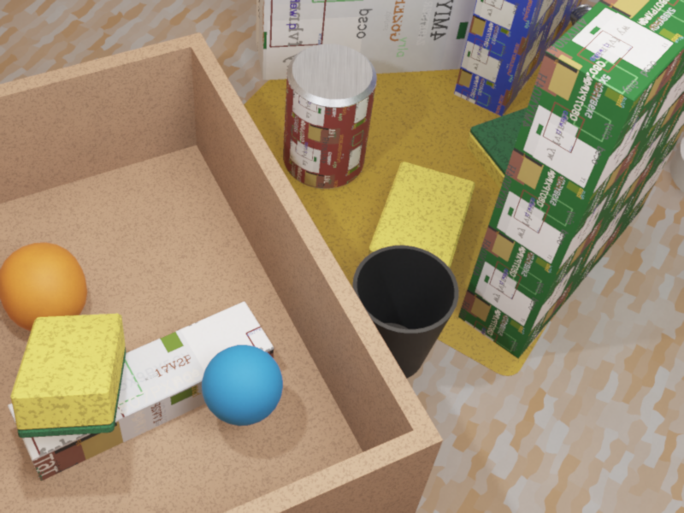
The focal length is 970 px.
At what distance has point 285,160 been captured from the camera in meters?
0.87

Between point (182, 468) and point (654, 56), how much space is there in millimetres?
421

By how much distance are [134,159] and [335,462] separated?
13.02 inches

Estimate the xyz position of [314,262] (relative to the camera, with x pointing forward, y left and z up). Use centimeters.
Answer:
(67.6, 1.9, -0.4)

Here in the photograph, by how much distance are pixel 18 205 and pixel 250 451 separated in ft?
0.99

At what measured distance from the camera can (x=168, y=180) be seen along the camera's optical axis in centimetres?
85.5

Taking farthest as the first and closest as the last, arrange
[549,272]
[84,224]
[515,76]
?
[515,76], [84,224], [549,272]

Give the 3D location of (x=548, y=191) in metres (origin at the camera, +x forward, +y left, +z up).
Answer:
(0.638, -0.135, 0.043)

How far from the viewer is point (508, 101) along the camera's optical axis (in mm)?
930

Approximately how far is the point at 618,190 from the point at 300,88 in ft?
0.86

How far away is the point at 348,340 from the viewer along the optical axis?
2.176ft

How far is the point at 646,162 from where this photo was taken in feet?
2.39

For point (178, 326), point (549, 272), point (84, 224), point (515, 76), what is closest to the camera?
point (549, 272)

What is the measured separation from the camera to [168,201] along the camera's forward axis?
84.2 cm

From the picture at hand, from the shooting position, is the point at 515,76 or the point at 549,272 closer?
the point at 549,272

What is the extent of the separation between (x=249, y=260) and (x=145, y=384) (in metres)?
0.16

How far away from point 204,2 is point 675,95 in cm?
52.6

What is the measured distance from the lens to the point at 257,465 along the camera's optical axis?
0.70m

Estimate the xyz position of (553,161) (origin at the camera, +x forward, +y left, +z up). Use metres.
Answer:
(0.618, -0.134, 0.060)

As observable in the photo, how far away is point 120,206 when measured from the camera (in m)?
0.83

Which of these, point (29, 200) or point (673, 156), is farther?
point (673, 156)

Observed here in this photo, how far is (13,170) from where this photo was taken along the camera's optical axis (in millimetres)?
803
